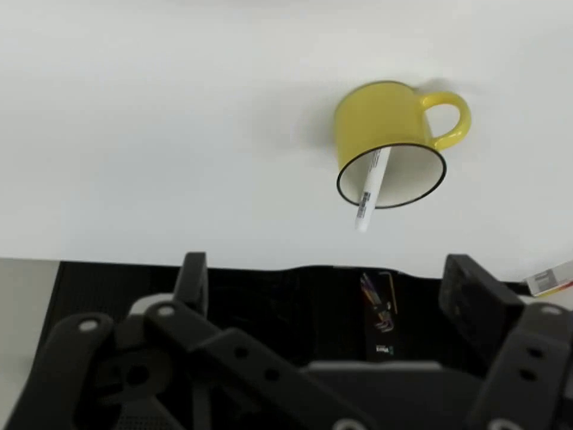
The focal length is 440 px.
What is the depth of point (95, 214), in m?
0.608
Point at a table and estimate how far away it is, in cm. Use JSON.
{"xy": [129, 150], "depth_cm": 49.6}
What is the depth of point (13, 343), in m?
0.914
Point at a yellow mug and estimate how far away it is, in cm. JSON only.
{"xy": [378, 116], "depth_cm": 38.6}
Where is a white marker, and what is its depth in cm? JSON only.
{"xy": [372, 189], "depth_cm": 42.1}
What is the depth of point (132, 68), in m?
0.403
